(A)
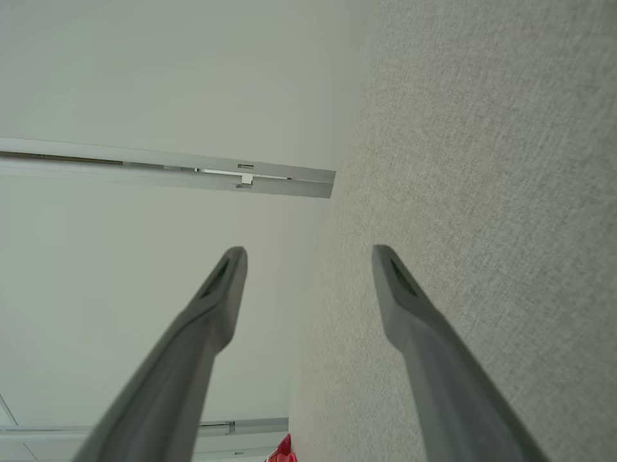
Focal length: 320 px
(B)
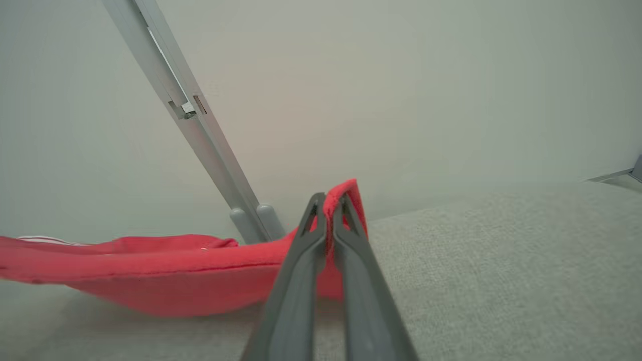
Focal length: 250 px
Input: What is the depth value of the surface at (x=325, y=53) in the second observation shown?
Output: Approximately 41.2 centimeters.
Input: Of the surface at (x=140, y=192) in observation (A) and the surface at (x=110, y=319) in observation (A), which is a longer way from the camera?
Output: The surface at (x=110, y=319) in observation (A).
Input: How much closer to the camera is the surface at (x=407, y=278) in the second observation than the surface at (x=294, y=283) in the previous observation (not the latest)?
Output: 71.5 centimeters.
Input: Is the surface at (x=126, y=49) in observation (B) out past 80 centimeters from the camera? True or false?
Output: False.
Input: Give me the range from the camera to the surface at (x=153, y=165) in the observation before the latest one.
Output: Approximately 72.3 centimeters.
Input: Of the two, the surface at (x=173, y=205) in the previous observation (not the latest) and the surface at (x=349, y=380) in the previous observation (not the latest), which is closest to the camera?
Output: The surface at (x=349, y=380) in the previous observation (not the latest).
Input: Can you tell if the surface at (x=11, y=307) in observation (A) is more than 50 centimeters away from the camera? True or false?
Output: True.
